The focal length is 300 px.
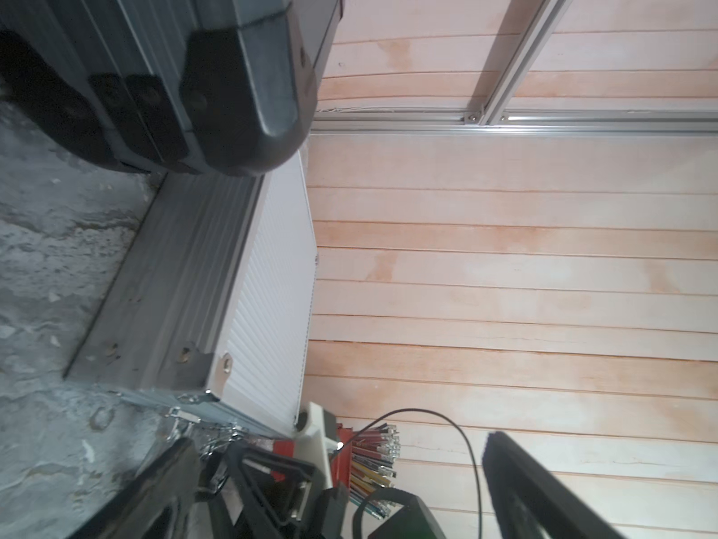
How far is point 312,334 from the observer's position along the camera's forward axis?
60.9 cm

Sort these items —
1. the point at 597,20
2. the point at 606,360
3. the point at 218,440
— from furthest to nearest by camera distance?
the point at 606,360 → the point at 597,20 → the point at 218,440

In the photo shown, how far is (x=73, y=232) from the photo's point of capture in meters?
0.122

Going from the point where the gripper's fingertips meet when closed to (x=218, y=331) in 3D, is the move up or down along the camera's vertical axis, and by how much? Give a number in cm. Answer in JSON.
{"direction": "up", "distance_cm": 2.7}

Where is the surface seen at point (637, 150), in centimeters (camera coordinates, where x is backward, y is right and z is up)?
(-67.1, 57.9, 23.2)

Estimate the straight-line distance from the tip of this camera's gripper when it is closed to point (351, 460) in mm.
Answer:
386

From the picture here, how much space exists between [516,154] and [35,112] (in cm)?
75.0

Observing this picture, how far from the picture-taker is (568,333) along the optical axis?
2.021ft

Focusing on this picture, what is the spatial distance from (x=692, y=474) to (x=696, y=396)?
0.426 feet

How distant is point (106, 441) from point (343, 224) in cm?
54.3

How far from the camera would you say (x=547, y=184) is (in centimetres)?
66.2

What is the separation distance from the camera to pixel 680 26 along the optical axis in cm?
49.0

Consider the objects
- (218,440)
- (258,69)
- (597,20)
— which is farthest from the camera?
(597,20)

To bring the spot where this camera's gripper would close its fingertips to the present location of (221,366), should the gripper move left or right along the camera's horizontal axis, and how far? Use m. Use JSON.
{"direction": "left", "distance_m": 0.055}

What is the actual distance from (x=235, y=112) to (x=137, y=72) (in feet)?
0.094

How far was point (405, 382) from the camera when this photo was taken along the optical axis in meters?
0.598

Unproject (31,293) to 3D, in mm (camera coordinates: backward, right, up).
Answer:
(-106, -124, -9)

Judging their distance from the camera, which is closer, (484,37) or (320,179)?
(484,37)

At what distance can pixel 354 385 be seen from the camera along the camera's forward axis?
59.5cm

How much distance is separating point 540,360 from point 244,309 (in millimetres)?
630

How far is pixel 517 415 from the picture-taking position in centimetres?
58.9

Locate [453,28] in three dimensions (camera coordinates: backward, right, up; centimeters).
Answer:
(-48.4, 14.5, 34.8)

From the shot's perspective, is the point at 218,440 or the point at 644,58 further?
the point at 644,58

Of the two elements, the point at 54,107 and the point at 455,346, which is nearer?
the point at 54,107

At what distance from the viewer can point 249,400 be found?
167 mm

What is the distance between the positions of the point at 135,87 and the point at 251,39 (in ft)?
0.130

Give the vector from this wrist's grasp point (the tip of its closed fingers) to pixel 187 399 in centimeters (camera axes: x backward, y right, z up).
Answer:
(-2.9, -6.7, 0.1)
